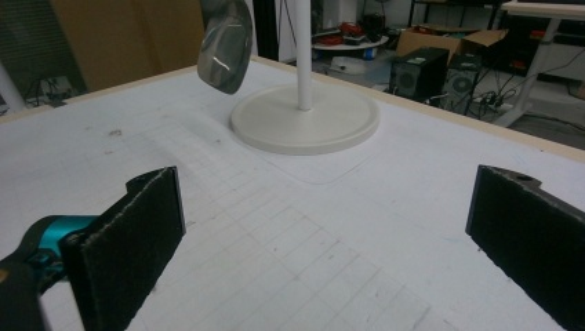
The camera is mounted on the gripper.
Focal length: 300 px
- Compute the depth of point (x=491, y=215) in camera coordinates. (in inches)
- 3.3 inches
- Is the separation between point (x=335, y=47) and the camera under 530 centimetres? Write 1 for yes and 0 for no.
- 1
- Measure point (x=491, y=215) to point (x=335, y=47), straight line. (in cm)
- 306.7 centimetres
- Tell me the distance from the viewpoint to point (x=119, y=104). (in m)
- 0.508 metres
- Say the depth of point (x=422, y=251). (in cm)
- 22.8 centimetres
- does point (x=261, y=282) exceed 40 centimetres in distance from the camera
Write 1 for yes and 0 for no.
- 0
